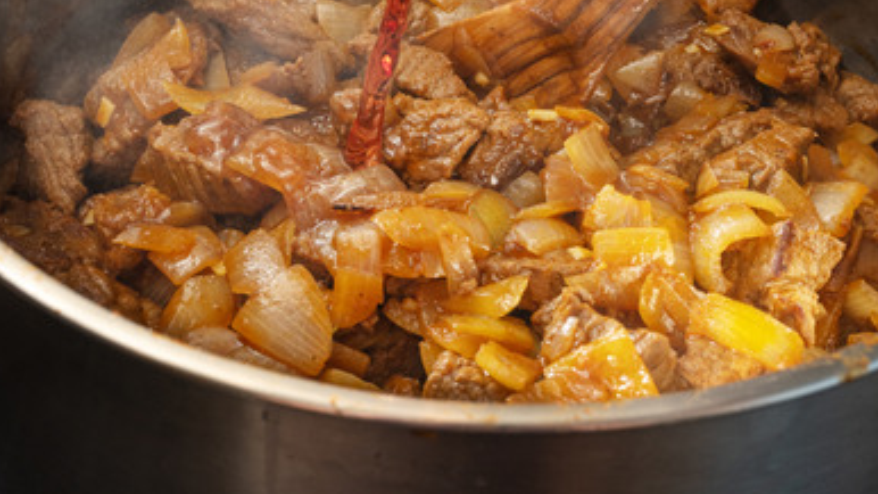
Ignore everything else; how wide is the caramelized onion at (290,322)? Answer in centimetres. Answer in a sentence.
Side to side, the width of the caramelized onion at (290,322) is about 1.9 cm.

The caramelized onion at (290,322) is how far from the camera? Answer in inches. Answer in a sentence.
In this image, the depth of the caramelized onion at (290,322) is roughly 15.5 in.

